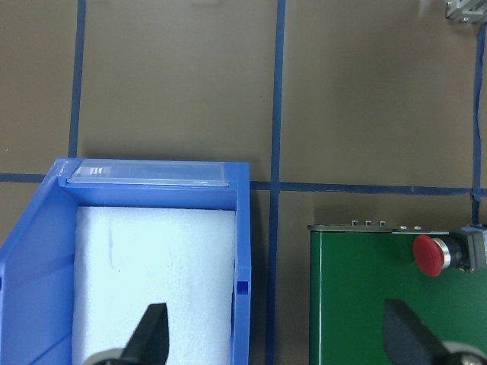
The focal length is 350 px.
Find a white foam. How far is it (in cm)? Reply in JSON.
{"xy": [141, 256], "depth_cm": 38.0}
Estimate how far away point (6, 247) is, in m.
0.29
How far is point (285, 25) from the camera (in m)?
0.43
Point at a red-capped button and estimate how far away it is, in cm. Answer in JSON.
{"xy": [428, 254], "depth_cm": 33.5}
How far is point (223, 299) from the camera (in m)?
0.38
